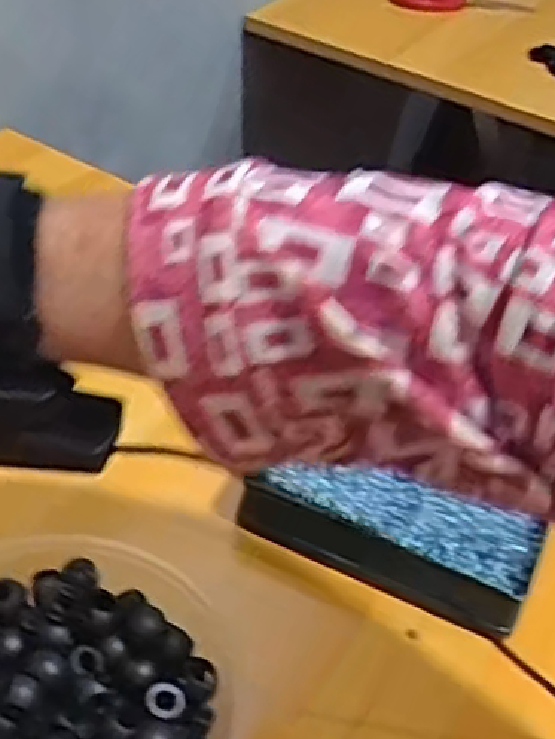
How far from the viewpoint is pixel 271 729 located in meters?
0.391

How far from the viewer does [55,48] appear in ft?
2.515

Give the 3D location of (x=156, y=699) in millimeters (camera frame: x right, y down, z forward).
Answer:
(-47, 128, 348)

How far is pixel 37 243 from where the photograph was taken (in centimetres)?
28.1

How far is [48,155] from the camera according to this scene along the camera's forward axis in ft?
2.423

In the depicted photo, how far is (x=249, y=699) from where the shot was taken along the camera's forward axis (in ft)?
1.311

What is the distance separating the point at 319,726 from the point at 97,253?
23.4cm

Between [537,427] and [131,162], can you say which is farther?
[131,162]

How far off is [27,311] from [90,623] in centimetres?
14.4

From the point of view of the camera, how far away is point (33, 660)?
0.350 m

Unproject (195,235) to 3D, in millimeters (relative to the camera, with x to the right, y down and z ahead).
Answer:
(-25, -39, 273)

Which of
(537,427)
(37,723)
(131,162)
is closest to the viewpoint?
(537,427)

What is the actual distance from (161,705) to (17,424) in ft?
0.408

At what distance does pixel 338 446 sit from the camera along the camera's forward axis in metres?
0.300

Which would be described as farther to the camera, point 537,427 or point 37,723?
point 37,723

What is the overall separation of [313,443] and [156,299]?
7.0cm

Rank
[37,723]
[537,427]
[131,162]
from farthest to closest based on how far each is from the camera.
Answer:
[131,162]
[37,723]
[537,427]

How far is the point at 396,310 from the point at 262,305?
0.125ft

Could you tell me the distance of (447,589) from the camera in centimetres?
43.9

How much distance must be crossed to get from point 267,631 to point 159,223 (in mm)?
229

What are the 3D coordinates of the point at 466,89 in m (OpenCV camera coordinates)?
(0.183, -0.273, 0.937)

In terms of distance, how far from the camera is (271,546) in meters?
0.466

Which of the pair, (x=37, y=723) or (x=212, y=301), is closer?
(x=212, y=301)
